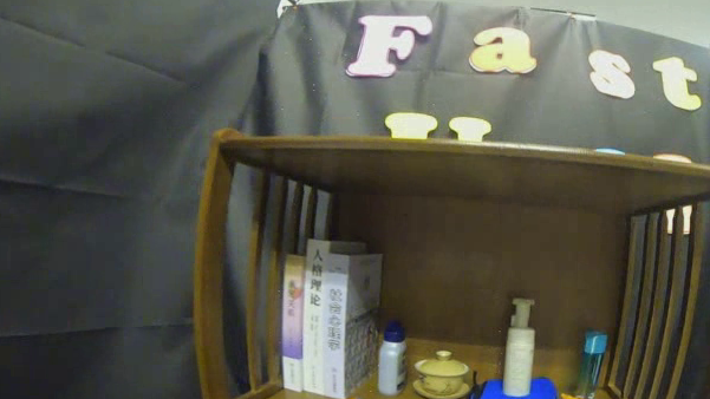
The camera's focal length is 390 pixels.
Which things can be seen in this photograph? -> A wooden shelf unit, books, several bottles, a lidded bowl on a saucer, a blue object, a dark cloth backdrop and decorative letters are in view.
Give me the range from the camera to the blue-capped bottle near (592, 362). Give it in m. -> 0.457 m
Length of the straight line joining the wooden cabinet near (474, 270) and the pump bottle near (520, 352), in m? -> 0.186 m
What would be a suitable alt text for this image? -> A wooden shelf holding books, bottles and a lidded bowl stands before a dark backdrop decorated with colourful letters.
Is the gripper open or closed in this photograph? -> No gripper is clearly visible.
